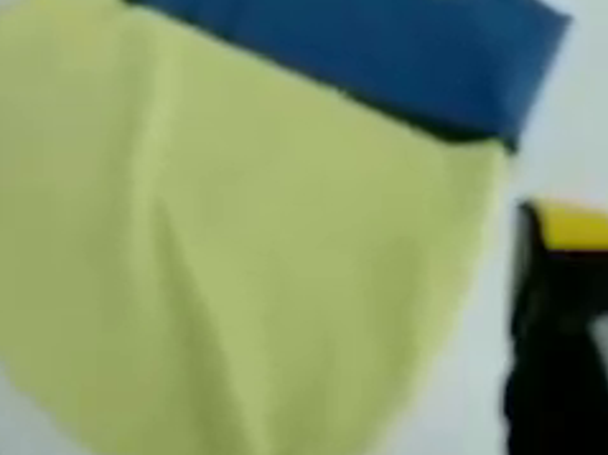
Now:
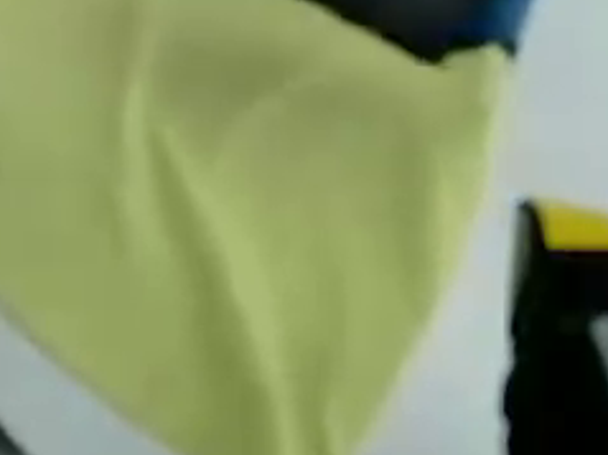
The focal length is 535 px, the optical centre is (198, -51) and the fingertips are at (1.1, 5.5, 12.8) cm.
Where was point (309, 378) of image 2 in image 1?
[291, 447]
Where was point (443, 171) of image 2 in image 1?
[436, 258]
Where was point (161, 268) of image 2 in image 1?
[156, 328]
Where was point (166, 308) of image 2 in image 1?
[158, 368]
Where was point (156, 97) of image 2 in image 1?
[160, 166]
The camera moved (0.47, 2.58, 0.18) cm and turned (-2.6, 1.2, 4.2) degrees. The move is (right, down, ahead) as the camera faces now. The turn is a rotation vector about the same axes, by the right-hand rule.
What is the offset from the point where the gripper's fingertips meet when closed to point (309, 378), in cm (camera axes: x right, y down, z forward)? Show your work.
Match in image 1: (291, 447)
Lens distortion: too large to triangulate
Depth by eye ≈ 14.2 cm
Right of the camera ≈ 3.9 cm
Down from the camera ≈ 15.3 cm
Offset = (right, down, depth) - fingertips = (3.9, 15.3, 14.2) - (1.1, 5.5, 12.8) = (2.8, 9.8, 1.4) cm
Between the fingers? no
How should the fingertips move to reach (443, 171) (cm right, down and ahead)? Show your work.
Match in image 1: (436, 258)
Lens distortion: too large to triangulate
Depth by eye ≈ 20.4 cm
Right of the camera ≈ 10.8 cm
Down from the camera ≈ 9.8 cm
Offset = (right, down, depth) - fingertips = (10.8, 9.8, 20.4) - (1.1, 5.5, 12.8) = (9.7, 4.3, 7.6) cm
Between the fingers? no
